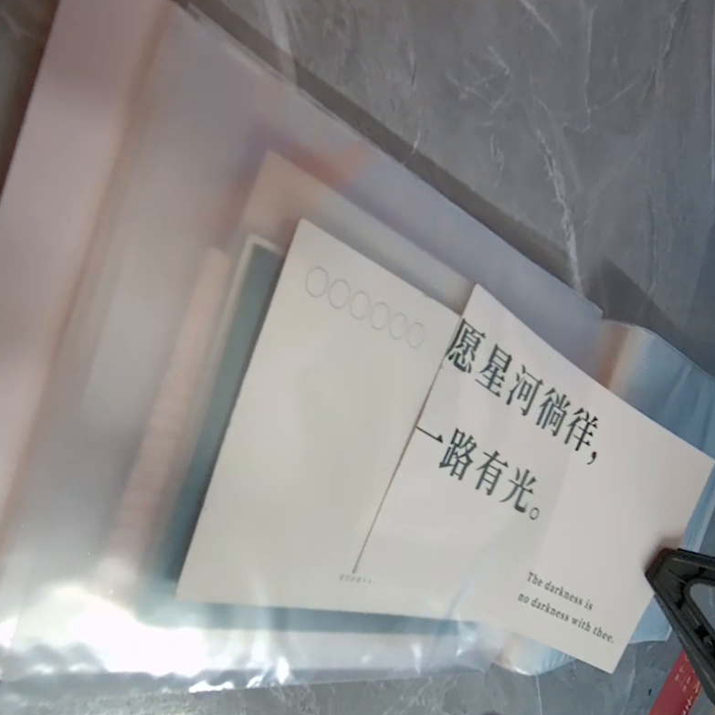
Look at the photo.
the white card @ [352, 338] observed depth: 6.4 inches
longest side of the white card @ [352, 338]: 3.6 inches
